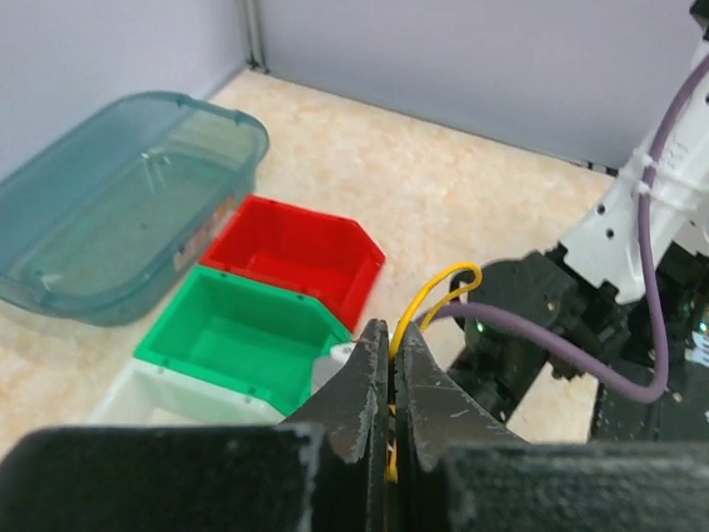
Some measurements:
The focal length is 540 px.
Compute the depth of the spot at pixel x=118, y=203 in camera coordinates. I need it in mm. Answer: 772
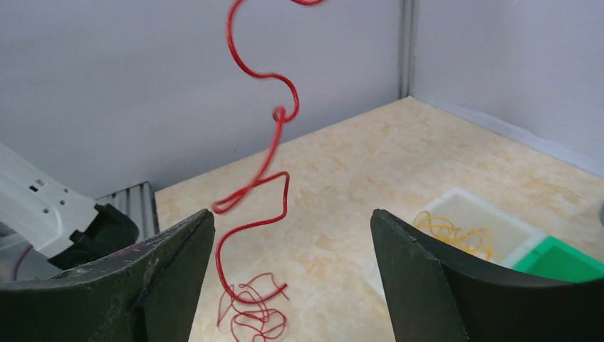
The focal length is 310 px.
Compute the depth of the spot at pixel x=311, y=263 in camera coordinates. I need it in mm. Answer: 461
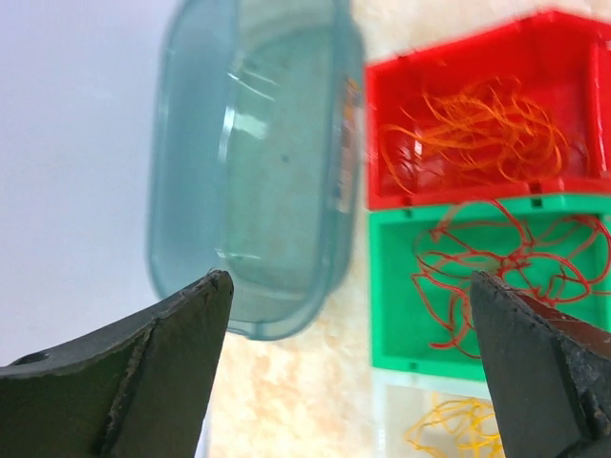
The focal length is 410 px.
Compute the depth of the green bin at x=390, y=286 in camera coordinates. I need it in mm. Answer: 319
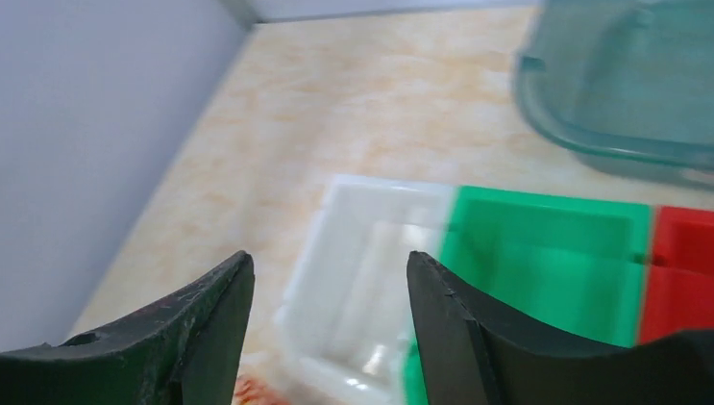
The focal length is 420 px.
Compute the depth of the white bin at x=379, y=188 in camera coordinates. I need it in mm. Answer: 353
